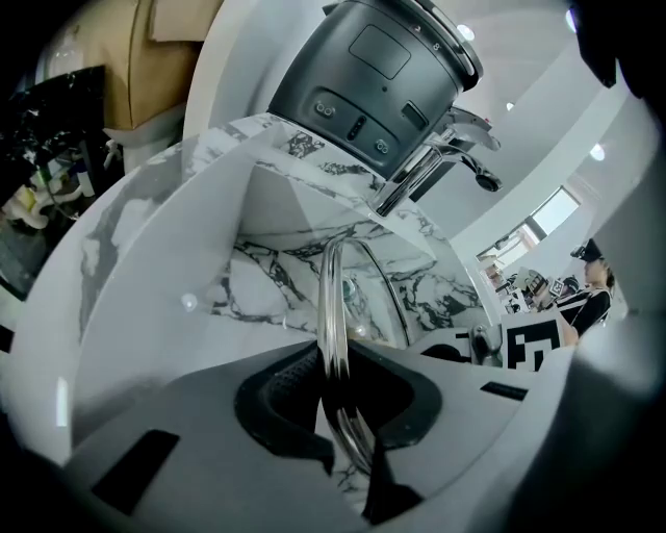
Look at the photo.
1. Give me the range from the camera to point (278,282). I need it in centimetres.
23.5
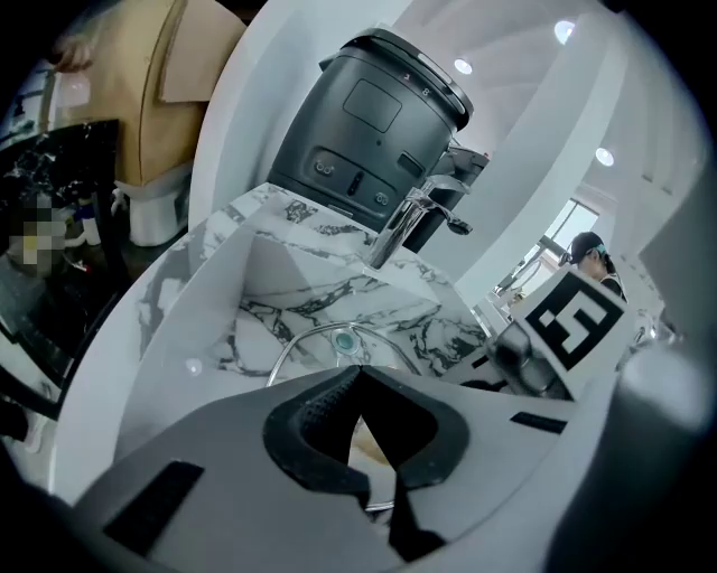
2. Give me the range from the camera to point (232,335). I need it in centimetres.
21.2
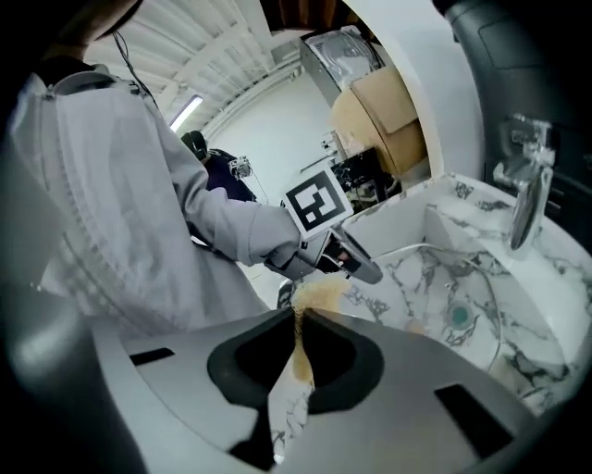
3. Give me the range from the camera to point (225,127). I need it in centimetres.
233.1
